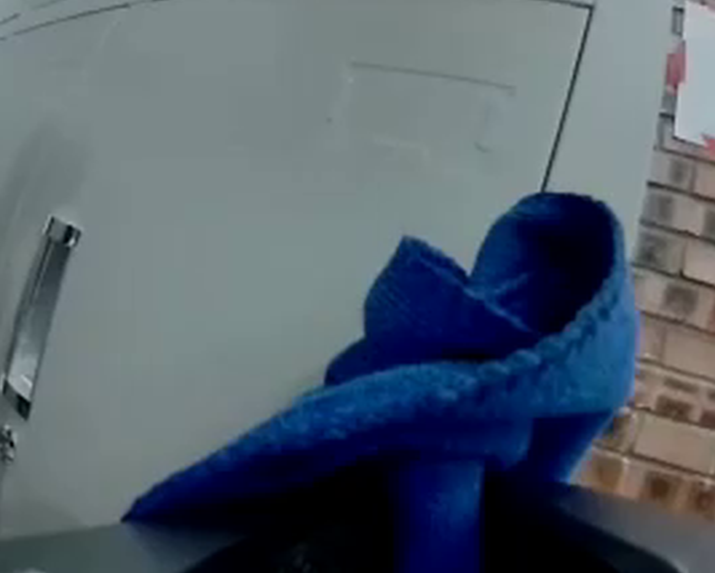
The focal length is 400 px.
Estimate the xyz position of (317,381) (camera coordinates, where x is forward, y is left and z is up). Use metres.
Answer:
(0.132, 0.013, -0.031)

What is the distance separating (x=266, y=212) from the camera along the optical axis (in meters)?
0.153

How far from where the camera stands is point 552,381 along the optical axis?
6.7 centimetres

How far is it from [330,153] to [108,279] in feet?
0.395

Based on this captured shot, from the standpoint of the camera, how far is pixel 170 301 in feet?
0.534

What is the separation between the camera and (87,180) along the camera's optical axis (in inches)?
8.11

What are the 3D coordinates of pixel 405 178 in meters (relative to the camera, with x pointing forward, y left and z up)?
(0.134, -0.016, 0.037)

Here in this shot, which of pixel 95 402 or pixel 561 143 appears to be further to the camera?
pixel 95 402

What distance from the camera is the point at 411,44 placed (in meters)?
0.145

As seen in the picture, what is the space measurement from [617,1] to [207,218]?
186 mm

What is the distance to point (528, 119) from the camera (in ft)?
0.397

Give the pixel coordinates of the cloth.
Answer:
(483, 362)

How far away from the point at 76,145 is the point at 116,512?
0.198 meters

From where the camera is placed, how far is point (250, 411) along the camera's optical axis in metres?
0.139

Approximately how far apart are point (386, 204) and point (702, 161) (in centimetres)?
59.2

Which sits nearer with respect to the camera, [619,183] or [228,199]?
[619,183]

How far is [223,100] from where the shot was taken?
17.6 centimetres

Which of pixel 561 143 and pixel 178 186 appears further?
pixel 178 186
